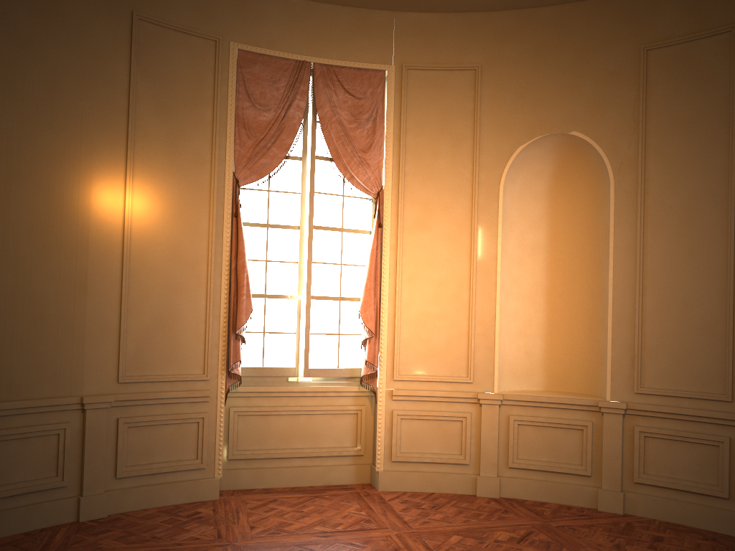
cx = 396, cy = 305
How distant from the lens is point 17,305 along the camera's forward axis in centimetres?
426

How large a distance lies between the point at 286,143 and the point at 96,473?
9.84 ft

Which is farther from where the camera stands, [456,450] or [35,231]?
[456,450]

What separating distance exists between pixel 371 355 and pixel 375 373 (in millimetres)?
194

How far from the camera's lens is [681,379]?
4.92 metres

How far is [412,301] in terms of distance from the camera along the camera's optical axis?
18.5ft

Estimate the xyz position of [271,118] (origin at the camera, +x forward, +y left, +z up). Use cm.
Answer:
(537, 106, 157)

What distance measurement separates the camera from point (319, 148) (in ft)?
18.6

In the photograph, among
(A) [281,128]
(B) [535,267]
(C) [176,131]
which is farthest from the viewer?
(B) [535,267]

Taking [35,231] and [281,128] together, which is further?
[281,128]

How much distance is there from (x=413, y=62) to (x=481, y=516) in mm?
3910

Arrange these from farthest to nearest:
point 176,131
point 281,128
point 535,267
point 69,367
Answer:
1. point 535,267
2. point 281,128
3. point 176,131
4. point 69,367

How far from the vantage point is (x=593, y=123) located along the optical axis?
5347 millimetres

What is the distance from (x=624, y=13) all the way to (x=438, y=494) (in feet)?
14.2

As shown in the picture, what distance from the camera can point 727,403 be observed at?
4.71 metres

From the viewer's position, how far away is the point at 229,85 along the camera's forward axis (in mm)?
5268

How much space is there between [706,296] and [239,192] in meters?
3.80

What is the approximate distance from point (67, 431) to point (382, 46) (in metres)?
4.06

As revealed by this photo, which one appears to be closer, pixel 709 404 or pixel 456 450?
pixel 709 404

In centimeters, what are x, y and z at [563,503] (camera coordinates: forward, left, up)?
(531, -139, -166)

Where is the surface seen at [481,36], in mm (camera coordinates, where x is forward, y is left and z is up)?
(5654, -749, 2381)

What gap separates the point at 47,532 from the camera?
14.1 ft

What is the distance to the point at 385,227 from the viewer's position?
5.63 meters
